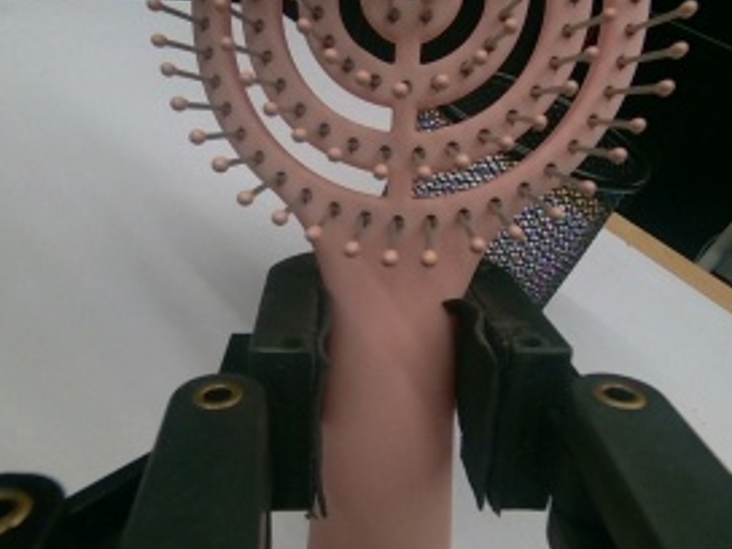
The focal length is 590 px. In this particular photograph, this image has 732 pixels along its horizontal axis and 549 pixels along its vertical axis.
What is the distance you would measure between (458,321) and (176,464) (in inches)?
1.91

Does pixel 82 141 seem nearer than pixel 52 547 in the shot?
No

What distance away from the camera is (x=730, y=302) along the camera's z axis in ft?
1.439

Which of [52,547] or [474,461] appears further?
[474,461]

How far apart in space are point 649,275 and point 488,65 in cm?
33.6

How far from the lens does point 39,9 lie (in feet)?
1.247

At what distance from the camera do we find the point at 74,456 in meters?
0.161

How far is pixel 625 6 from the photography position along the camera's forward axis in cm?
8.2

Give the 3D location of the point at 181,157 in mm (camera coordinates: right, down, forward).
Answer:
(-97, -62, 301)

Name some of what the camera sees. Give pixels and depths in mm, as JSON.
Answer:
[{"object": "pink handle", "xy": [388, 396], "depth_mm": 88}]

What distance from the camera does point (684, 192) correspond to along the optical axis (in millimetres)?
1593

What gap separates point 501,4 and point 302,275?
0.051 m

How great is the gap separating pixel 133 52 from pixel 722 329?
1.348ft

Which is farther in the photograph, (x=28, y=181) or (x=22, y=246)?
(x=28, y=181)

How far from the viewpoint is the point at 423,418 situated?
89 millimetres

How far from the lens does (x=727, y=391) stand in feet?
1.008

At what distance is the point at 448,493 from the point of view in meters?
0.092

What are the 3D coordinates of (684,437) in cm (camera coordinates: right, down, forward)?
(3.4, 1.7, 6.5)
